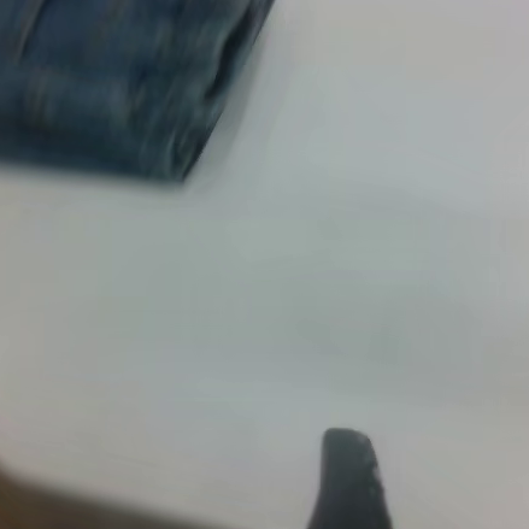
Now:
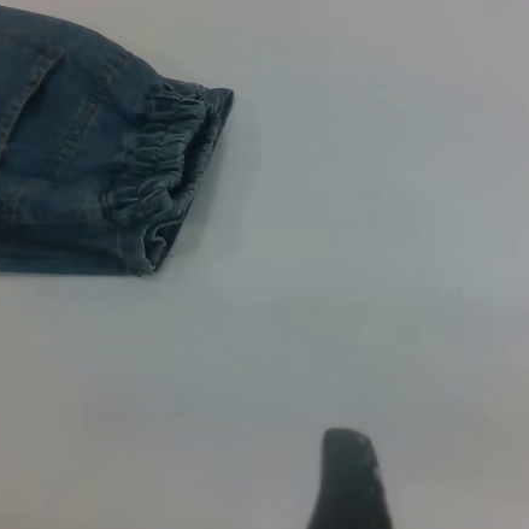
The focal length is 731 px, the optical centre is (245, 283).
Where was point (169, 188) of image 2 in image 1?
[199, 93]
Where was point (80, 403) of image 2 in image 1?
[98, 312]
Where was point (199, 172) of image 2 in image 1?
[235, 74]
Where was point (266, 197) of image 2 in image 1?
[305, 106]
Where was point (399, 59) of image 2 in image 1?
out of view
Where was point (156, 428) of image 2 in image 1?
[174, 344]
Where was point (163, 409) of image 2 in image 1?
[182, 325]
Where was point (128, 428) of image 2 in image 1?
[146, 342]
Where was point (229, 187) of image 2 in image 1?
[265, 93]
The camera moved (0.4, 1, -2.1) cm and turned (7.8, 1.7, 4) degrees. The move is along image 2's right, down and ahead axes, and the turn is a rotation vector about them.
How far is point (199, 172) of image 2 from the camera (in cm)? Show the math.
In image 1: (235, 74)
Lens distortion: small
With the camera's turn undone = (235, 74) rotated by (-7.8, -1.7, -4) degrees = (203, 180)
Shift in y = 180 - 172 = 8 px, too small to triangulate
Depth ≈ 53.0 cm
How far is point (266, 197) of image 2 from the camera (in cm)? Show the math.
In image 1: (305, 106)
Lens distortion: small
With the camera's turn undone = (305, 106) rotated by (-7.8, -1.7, -4) degrees = (273, 206)
Shift in y = 206 - 197 = 9 px, too small to triangulate
Depth ≈ 52.8 cm
